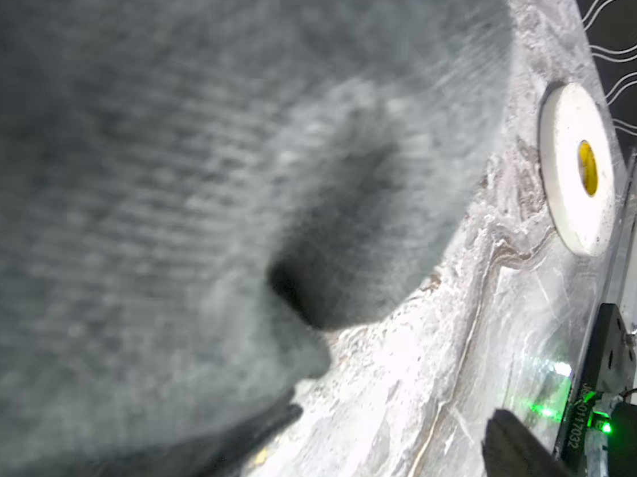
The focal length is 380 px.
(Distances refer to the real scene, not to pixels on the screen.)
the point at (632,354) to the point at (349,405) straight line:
0.304 meters
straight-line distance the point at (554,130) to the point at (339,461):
0.232 meters
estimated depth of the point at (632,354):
0.298 meters
